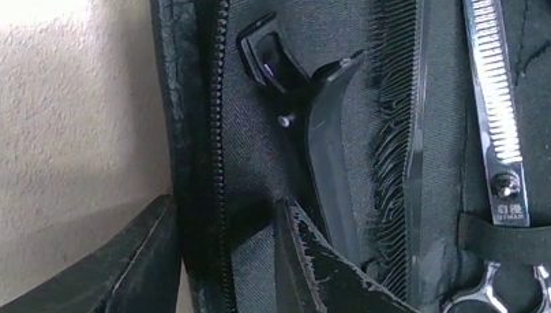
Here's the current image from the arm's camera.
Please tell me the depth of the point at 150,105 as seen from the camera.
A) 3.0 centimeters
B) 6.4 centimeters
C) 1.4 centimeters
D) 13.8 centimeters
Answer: D
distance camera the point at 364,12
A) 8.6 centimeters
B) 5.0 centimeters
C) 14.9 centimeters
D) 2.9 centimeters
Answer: C
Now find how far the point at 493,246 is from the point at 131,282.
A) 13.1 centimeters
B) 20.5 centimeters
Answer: A
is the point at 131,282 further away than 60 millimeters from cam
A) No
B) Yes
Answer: B
